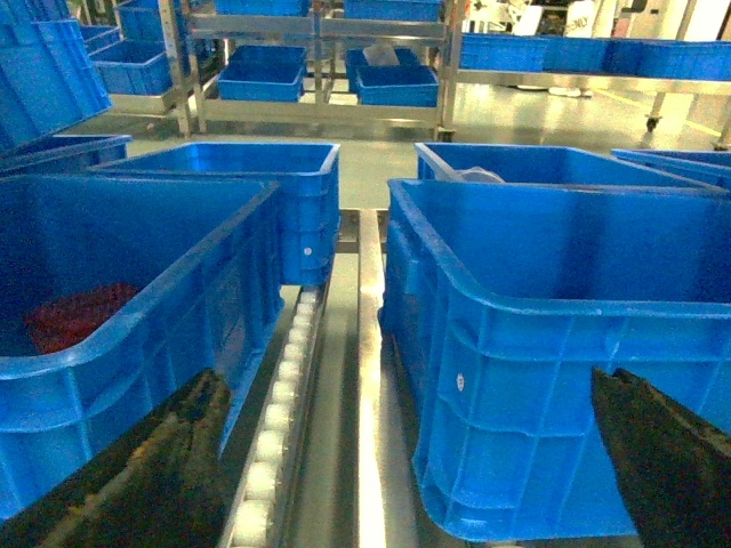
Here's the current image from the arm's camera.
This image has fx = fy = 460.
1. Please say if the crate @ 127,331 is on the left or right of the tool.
Left
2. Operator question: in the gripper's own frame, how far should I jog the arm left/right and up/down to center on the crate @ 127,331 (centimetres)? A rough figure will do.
Left 12 cm, down 5 cm
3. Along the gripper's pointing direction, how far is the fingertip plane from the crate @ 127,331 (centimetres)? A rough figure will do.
Approx. 9 cm
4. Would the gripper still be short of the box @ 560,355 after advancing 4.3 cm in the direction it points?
Yes
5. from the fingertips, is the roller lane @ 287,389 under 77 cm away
Yes
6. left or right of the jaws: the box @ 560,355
Right
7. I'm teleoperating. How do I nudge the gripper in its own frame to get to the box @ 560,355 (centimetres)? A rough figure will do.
Right 8 cm, down 7 cm, forward 10 cm
